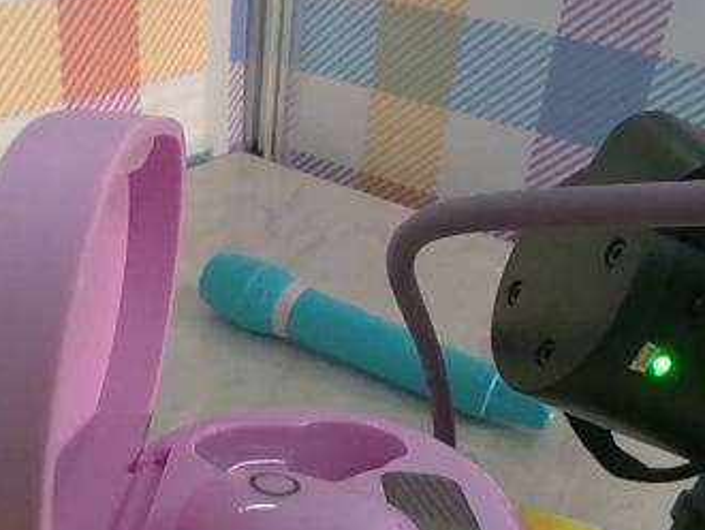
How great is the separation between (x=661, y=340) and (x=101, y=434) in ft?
0.391

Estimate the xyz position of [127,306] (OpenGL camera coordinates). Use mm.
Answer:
(-27, -5, -99)

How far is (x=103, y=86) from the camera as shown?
2.356 ft

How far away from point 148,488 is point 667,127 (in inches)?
5.63

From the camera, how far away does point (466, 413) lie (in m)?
0.494

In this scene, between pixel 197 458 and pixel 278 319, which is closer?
pixel 197 458

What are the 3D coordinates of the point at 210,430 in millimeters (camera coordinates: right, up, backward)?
(-16, -19, -96)

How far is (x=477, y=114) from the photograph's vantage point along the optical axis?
78.8cm

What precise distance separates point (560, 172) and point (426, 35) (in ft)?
0.589

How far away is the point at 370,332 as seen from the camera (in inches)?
19.92

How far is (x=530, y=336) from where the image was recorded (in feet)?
0.643

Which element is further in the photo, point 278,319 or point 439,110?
point 439,110

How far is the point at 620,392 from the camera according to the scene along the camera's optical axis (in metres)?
0.174

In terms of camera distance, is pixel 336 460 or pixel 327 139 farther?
pixel 327 139

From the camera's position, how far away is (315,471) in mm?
102

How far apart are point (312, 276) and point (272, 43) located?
329 millimetres

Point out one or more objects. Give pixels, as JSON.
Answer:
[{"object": "open case", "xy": [58, 387]}]

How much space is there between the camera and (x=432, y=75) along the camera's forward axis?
2.626ft
